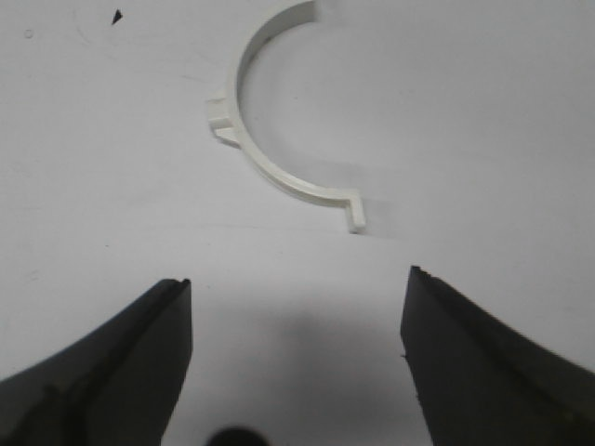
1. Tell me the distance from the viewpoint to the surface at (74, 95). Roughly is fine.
10 inches.
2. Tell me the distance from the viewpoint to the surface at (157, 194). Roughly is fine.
10 inches.
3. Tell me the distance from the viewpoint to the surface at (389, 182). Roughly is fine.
10 inches.
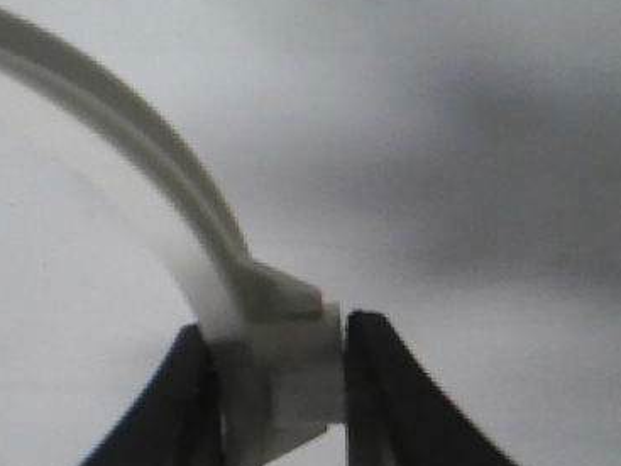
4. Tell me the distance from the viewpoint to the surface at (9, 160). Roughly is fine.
9 inches.
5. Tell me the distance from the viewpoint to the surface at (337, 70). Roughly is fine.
8 inches.
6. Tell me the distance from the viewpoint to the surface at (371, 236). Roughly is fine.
9 inches.
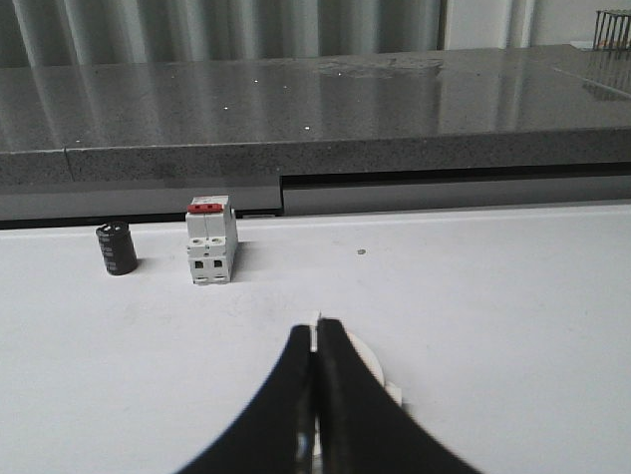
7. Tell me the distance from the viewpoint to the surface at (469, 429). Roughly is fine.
12 inches.
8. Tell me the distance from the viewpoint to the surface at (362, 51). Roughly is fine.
41 inches.
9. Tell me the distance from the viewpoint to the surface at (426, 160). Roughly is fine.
21 inches.
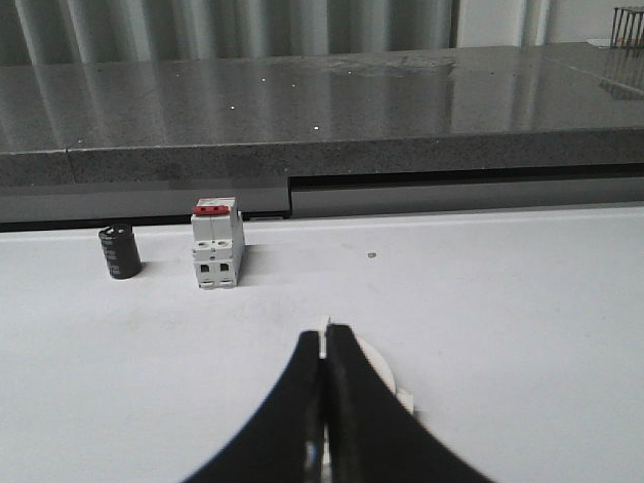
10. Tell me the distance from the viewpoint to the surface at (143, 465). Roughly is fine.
12 inches.
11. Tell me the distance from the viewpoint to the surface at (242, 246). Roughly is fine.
20 inches.
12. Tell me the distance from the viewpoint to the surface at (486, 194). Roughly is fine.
23 inches.
